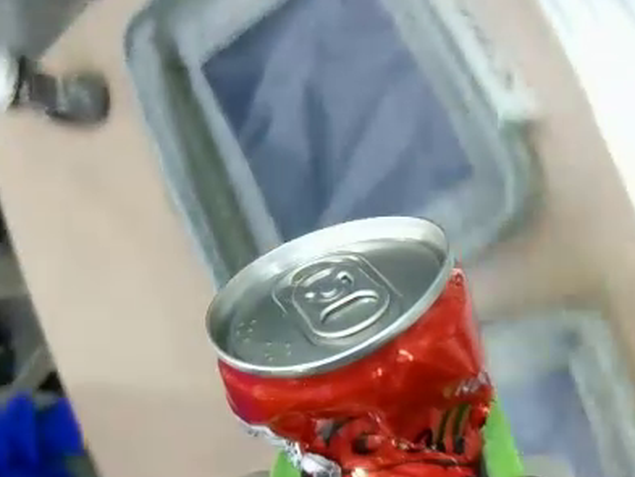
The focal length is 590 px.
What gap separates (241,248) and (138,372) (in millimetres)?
186

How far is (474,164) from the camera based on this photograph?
396 mm

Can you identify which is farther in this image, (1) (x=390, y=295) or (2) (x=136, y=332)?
(2) (x=136, y=332)

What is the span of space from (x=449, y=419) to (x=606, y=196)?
12.32 inches

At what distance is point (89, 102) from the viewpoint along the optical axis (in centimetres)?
53.8

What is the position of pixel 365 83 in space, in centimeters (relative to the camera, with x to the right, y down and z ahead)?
(3.7, -11.7, 43.1)

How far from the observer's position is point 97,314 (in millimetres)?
566

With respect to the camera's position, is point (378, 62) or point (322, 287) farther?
point (378, 62)

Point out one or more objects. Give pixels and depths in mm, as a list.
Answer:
- red can (348, 350): 106 mm

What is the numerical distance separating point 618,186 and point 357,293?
319 millimetres

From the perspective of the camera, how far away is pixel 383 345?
106 mm

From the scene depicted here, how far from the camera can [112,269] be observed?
55.3 centimetres

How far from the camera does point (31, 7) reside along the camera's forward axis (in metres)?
1.746

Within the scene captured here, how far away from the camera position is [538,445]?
0.381 m

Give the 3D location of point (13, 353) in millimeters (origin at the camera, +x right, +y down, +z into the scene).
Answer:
(-1082, 398, 1868)

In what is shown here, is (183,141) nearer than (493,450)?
No

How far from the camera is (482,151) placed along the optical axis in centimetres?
38.9

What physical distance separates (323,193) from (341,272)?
0.327 m
